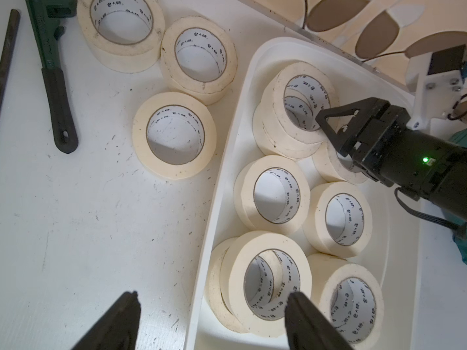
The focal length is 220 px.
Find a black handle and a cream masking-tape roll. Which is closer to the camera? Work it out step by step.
Black handle: pixel (63, 127), depth ≈ 28.5 cm
Cream masking-tape roll: pixel (174, 133), depth ≈ 33.8 cm
Comparison: 28.5 < 33.8
Answer: black handle
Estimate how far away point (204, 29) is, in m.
0.331
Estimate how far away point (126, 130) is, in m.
0.318
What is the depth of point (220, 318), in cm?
28.5
